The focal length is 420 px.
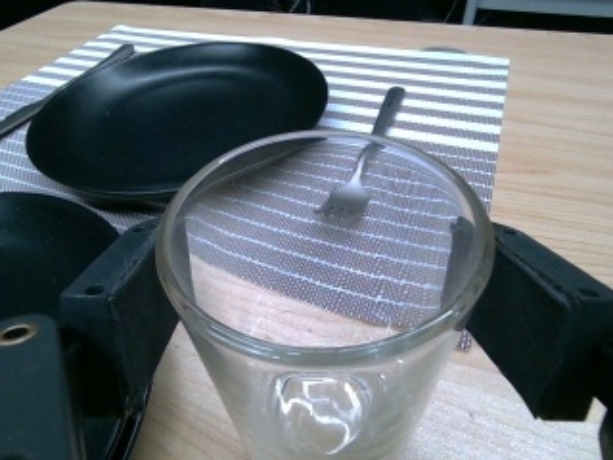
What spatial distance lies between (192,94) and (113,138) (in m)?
0.076

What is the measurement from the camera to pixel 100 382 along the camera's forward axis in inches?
2.81

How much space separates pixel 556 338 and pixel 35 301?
20.3 centimetres

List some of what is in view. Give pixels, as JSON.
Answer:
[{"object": "clear drinking glass", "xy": [326, 393]}]

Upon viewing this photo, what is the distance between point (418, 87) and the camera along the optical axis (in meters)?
0.342

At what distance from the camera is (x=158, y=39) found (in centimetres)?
46.0

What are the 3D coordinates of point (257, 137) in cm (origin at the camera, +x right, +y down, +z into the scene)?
(-3.4, -6.4, 28.5)

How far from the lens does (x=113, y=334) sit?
6.9cm

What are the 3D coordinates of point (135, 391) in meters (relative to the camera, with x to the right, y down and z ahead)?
(-0.032, 0.030, 0.075)

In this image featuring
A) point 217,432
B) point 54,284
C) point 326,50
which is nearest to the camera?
point 217,432

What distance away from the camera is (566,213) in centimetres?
23.4

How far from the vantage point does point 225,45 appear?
35.9 cm

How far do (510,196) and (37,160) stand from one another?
0.286 metres

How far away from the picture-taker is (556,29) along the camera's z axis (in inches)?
68.72

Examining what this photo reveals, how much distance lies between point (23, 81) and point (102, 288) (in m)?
0.444

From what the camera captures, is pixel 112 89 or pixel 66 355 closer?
pixel 66 355

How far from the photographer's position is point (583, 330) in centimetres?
7.1

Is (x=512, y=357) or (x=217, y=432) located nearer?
(x=512, y=357)
